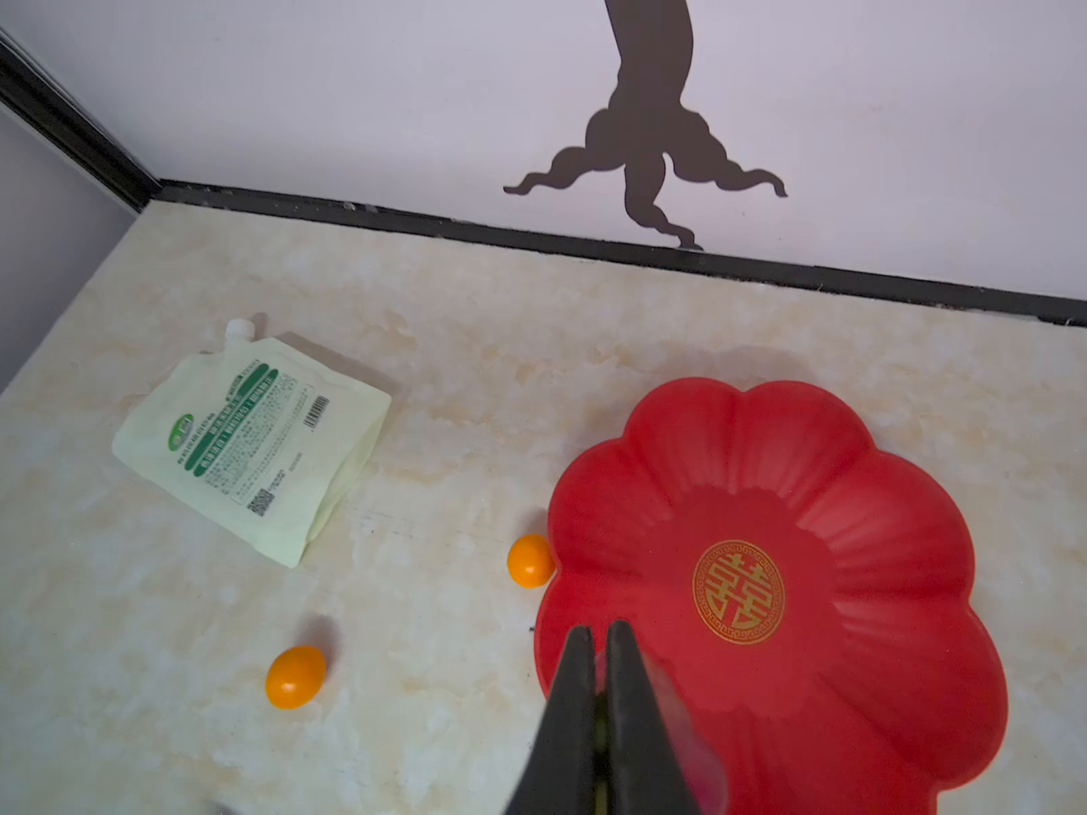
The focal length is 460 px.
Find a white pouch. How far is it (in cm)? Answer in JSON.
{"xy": [253, 434], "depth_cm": 36.8}
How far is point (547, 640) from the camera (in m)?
0.259
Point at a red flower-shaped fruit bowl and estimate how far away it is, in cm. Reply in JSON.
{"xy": [774, 547], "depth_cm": 31.1}
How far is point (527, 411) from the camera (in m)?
0.370
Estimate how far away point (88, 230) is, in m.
0.505
